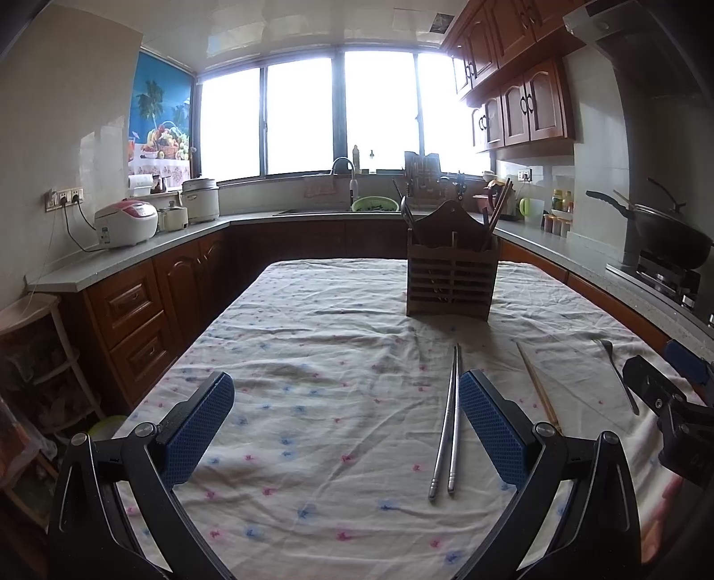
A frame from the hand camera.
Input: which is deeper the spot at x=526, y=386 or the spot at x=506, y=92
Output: The spot at x=506, y=92
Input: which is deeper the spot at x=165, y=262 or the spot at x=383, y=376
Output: The spot at x=165, y=262
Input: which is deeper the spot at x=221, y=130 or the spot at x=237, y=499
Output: The spot at x=221, y=130
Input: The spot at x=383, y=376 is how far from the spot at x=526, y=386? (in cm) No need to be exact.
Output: 17 cm
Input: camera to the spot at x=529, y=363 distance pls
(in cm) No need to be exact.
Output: 29 cm
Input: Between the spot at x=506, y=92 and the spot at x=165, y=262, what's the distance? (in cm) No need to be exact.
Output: 203 cm
